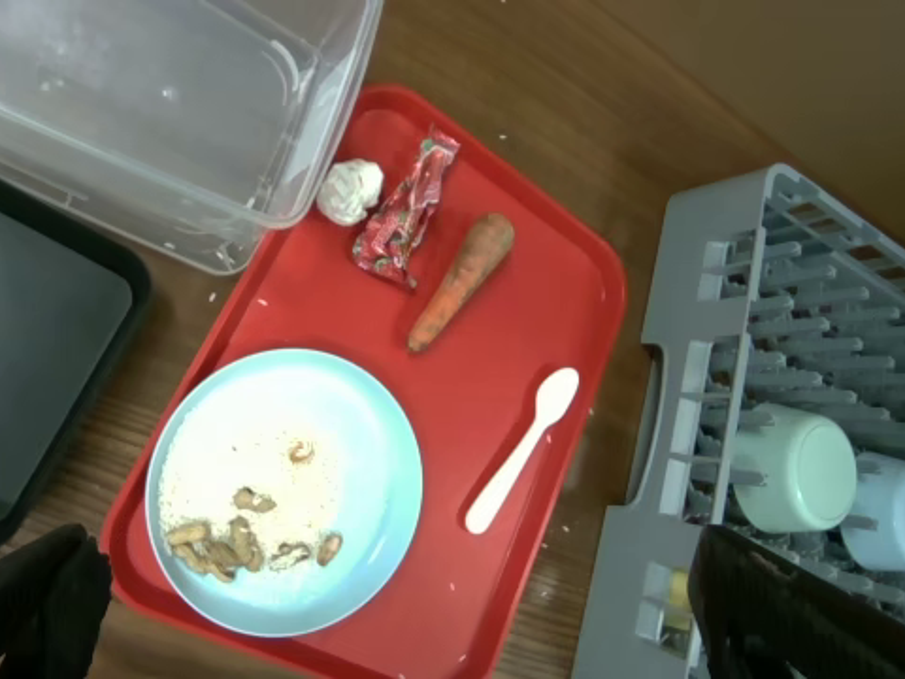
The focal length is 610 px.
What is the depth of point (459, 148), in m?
0.496
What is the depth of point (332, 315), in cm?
44.3
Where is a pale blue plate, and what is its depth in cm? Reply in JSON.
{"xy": [266, 606], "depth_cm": 39.5}
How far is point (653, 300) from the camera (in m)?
0.571
